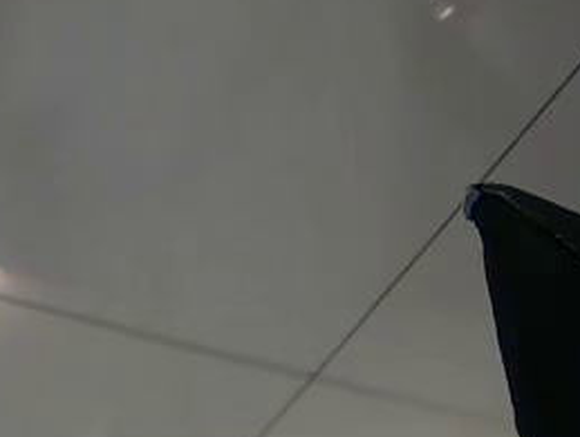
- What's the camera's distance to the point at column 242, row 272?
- 36.0 inches
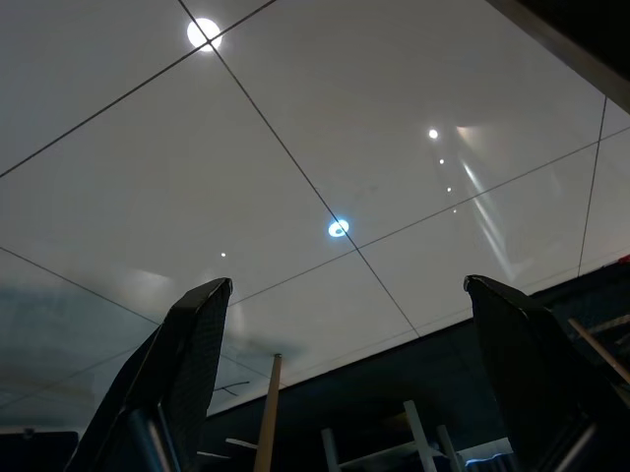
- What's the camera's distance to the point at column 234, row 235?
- 36.6 inches
